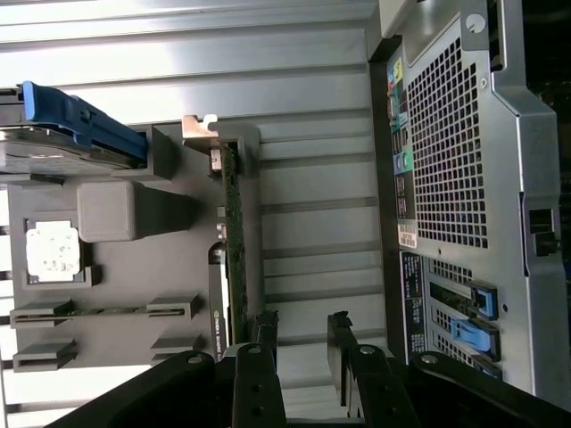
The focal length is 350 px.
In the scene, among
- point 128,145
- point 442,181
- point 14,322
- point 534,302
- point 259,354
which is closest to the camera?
point 259,354

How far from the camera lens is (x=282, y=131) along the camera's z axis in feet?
1.02

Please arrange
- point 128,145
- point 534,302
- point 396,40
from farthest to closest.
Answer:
point 396,40 → point 128,145 → point 534,302

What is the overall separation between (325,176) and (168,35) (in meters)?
0.19

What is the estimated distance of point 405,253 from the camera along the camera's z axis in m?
0.30

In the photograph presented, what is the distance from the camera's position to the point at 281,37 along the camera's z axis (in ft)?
1.01

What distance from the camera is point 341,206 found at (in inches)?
12.28

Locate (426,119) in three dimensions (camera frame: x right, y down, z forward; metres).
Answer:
(0.093, -0.065, 0.229)

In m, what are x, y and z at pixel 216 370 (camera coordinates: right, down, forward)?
(-0.019, 0.043, 0.098)

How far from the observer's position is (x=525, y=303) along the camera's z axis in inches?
5.83

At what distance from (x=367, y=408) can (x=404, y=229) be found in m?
0.22

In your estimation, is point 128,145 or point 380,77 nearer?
point 128,145

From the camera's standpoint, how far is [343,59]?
12.16 inches

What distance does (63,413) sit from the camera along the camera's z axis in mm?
317

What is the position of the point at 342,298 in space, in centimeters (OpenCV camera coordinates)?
(5.1, 7.1, 31.4)

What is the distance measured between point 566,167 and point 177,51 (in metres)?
0.35

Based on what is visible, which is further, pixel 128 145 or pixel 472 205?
pixel 128 145

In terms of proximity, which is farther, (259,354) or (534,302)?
(534,302)

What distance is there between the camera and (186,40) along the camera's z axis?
308 mm

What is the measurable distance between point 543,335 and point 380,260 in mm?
168

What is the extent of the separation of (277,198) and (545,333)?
0.21 m

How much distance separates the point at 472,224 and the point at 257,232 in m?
0.17

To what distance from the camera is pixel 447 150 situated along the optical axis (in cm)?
20.4
